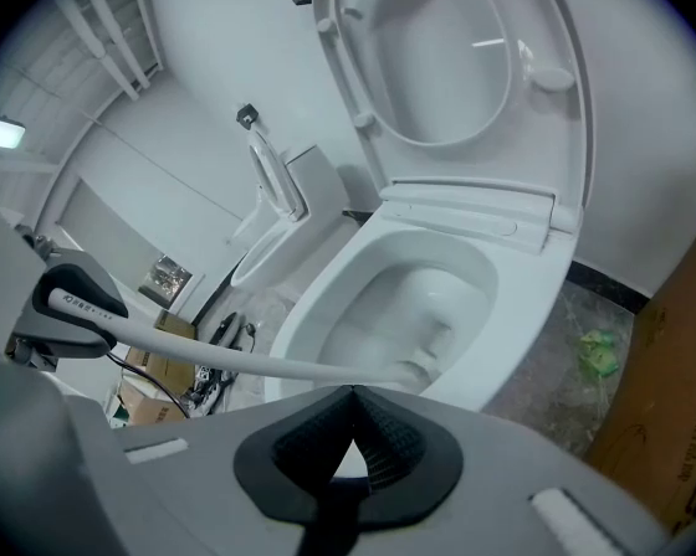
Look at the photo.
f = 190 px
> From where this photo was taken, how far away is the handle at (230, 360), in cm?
13.5 cm
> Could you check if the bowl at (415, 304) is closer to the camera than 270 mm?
no
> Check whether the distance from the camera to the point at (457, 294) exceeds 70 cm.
no
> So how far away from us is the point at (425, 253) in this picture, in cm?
35.8 cm
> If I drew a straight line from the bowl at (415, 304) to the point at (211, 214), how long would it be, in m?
2.548 m
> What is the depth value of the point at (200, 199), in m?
1.848 m
